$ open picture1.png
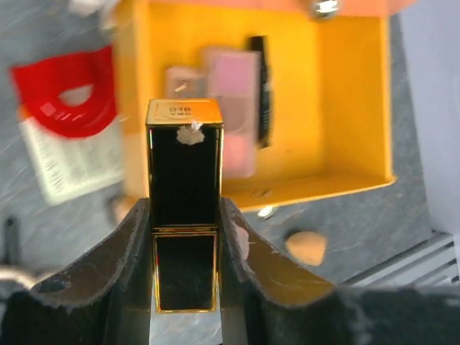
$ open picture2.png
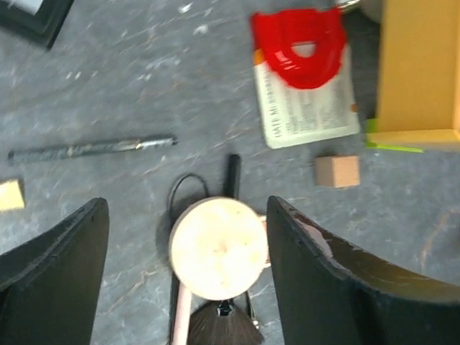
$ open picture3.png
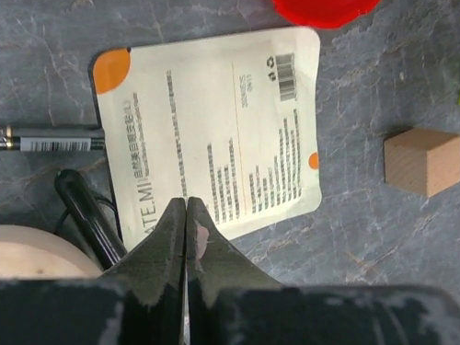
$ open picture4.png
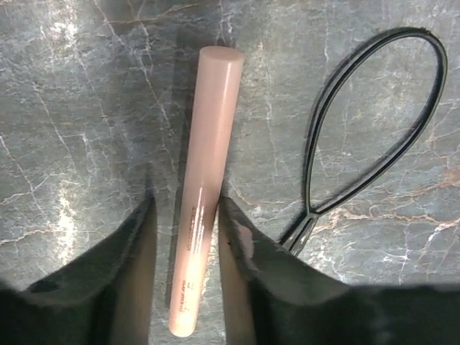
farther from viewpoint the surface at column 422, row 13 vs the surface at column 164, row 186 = the surface at column 164, row 186
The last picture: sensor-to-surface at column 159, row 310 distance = 7.4 in
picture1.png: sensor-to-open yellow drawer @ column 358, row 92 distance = 14.3 in
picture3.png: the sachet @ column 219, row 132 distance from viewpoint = 7.5 in
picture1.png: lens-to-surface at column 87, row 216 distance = 15.2 in
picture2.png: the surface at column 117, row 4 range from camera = 13.3 in
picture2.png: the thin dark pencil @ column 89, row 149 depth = 12.8 in
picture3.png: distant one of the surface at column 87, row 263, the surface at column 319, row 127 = the surface at column 319, row 127
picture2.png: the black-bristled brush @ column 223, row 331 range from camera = 14.7 in
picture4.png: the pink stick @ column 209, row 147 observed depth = 4.9 in
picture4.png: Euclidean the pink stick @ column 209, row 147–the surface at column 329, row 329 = 3.5 in
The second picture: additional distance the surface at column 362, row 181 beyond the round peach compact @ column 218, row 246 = 3.9 in
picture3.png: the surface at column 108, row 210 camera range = 6.8 in
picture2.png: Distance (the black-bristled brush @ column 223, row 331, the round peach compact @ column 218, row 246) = 3.4 in
